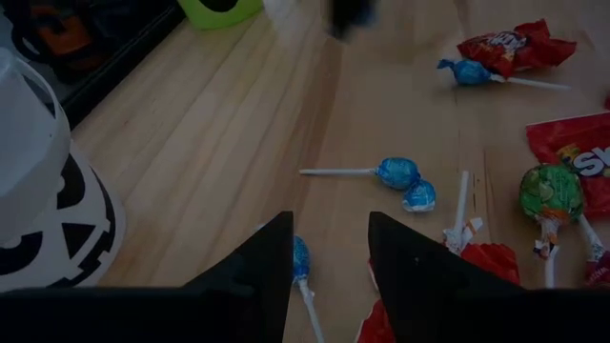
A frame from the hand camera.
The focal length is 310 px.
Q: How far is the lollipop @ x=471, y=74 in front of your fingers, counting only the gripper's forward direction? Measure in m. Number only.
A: 0.154
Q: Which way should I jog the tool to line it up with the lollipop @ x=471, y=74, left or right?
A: right
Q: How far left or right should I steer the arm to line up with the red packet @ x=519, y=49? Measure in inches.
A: right: 6.0
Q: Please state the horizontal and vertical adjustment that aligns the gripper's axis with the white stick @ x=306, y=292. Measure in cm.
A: left: 1.1, down: 5.7
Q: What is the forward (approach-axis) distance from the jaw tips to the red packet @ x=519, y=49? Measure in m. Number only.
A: 0.159
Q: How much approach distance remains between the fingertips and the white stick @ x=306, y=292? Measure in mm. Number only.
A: 34
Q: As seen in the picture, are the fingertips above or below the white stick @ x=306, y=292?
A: above
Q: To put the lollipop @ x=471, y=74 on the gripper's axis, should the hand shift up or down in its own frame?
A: up
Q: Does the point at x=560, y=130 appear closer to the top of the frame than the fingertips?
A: yes
